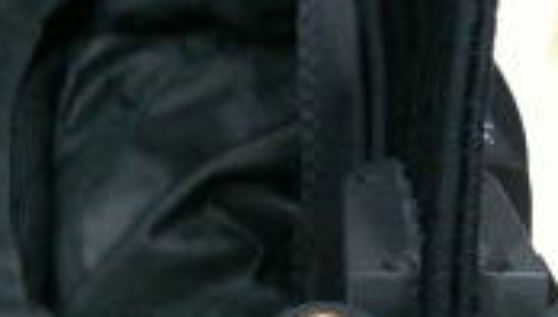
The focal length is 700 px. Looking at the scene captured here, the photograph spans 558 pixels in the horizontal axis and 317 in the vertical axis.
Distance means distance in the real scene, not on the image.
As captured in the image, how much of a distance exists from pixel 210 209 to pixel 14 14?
4.06 inches

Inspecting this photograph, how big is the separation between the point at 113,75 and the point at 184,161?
1.96 inches

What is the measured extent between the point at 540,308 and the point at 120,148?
0.704 ft

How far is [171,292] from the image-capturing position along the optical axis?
0.240 meters

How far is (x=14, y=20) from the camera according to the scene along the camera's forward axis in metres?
0.268

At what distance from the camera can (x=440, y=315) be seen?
0.249 ft

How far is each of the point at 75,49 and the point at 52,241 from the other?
0.251 ft

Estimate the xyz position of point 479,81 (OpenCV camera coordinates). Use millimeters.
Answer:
(24, -9, 80)

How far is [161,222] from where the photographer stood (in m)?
0.247

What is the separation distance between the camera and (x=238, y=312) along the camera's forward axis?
0.233 m

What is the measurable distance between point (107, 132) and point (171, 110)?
0.026m

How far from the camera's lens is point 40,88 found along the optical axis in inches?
10.98

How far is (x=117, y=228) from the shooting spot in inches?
9.99

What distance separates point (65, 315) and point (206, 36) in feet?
0.379

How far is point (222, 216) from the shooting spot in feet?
0.814

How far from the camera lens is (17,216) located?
10.21 inches

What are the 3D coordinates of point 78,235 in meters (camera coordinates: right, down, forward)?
(-0.071, 0.028, 0.257)

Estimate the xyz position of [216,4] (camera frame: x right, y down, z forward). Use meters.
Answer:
(-0.023, -0.058, 0.270)
